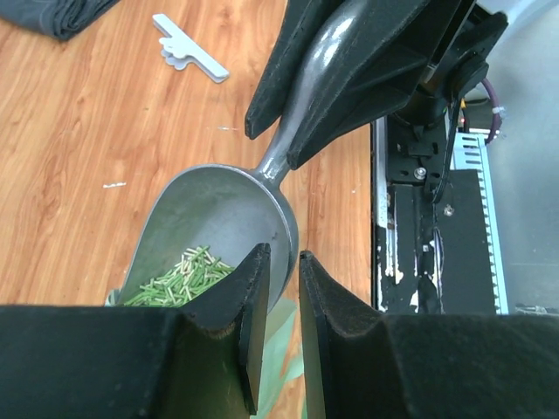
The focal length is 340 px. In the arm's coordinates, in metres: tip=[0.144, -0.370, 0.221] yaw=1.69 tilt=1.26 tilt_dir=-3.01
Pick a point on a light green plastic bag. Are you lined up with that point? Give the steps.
Light green plastic bag: pixel (280, 320)
Spot straight below the gripper: (284, 260)
Gap right in the image ≈ -0.012 m
Gap up in the image ≈ -0.012 m
Image right, in the arm's axes = (cos(yaw), sin(yaw)) = (cos(1.69), sin(1.69)) = (-0.119, 0.993)
Image up, in the arm's axes = (-sin(yaw), cos(yaw)) = (-0.993, -0.119)
Move = gap right · image right + gap up · image up = -0.012 · (-0.119, 0.993) + (-0.012) · (-0.993, -0.119) = (0.013, -0.010) m
Target = tip + move = (0.144, -0.370) + (0.013, -0.010) = (0.157, -0.380) m
Distance to move = √(0.013² + (-0.010)²) = 0.016 m
Lined up (within 0.02 m)? 0.016 < 0.02, so yes
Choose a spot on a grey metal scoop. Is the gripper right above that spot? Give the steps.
Grey metal scoop: pixel (228, 209)
Spot straight below the gripper: (284, 260)
Gap right in the image ≈ -0.030 m
Gap up in the image ≈ 0.029 m
Image right, in the arm's axes = (cos(yaw), sin(yaw)) = (cos(1.69), sin(1.69)) = (-0.119, 0.993)
Image up, in the arm's axes = (-sin(yaw), cos(yaw)) = (-0.993, -0.119)
Move = gap right · image right + gap up · image up = -0.030 · (-0.119, 0.993) + 0.029 · (-0.993, -0.119) = (-0.025, -0.033) m
Target = tip + move = (0.144, -0.370) + (-0.025, -0.033) = (0.119, -0.403) m
Distance to move = √((-0.025)² + (-0.033)²) = 0.041 m
Lined up (within 0.02 m)? 0.041 ≥ 0.02, so no
